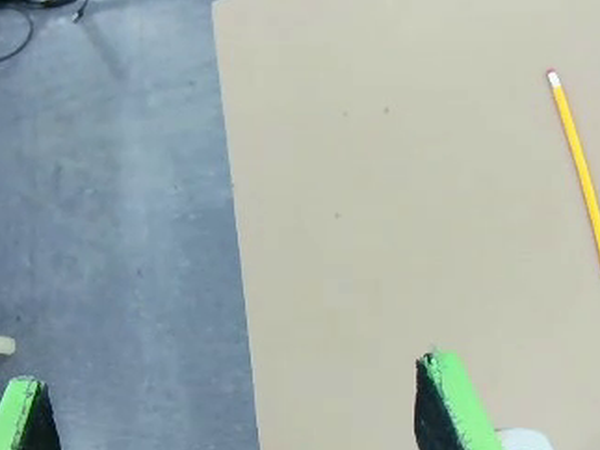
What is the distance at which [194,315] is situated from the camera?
1.39 m

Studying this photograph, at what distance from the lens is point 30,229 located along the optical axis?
149.4 cm

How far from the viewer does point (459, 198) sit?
49.7 centimetres

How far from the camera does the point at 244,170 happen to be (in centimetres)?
52.2

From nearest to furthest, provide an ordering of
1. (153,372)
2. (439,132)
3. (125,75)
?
(439,132)
(153,372)
(125,75)

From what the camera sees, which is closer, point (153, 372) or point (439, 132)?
point (439, 132)

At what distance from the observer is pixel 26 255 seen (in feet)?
4.84

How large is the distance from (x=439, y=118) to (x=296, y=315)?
0.621ft

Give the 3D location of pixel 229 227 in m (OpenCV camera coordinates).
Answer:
(-0.151, 0.006, 1.446)

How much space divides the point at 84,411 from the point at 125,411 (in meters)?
0.09

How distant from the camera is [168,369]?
1.36 meters

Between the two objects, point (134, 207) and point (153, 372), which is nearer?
point (153, 372)

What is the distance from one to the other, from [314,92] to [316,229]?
0.12m

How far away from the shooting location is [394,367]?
18.27 inches

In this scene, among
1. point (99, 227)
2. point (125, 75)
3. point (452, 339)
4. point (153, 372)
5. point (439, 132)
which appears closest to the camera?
point (452, 339)

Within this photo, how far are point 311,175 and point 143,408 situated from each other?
979 millimetres

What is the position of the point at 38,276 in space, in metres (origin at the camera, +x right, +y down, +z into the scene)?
(-0.595, 0.121, 1.456)

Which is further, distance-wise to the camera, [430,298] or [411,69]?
[411,69]

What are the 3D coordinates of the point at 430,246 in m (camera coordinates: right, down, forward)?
(0.096, 0.016, 0.488)

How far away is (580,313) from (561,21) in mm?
248

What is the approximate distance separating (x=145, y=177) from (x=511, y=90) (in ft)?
3.67

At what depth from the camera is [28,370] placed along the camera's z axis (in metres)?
1.38

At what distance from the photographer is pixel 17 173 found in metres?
1.55
